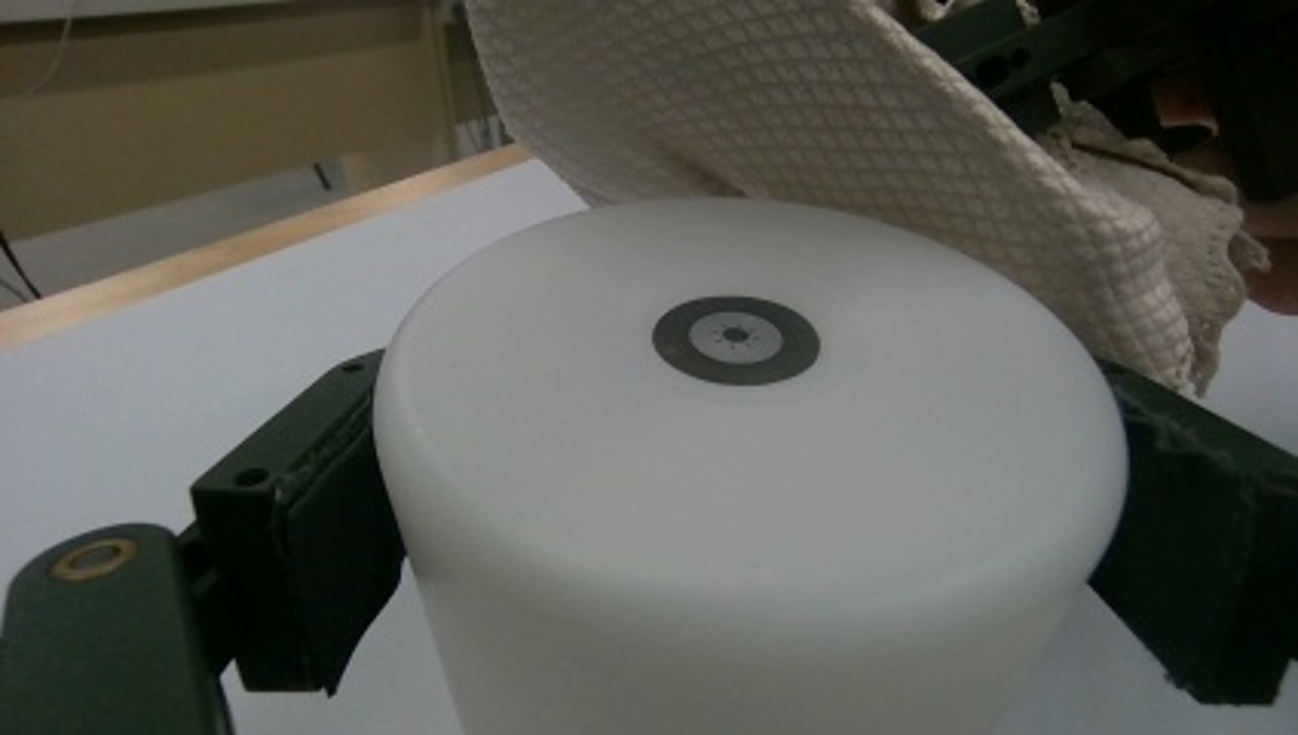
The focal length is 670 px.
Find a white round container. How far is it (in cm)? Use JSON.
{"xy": [754, 540], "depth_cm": 5.1}
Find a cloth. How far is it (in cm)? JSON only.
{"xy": [684, 99], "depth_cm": 11.5}
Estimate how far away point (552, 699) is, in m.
0.058
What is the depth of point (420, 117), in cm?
184.2
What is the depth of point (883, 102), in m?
0.101
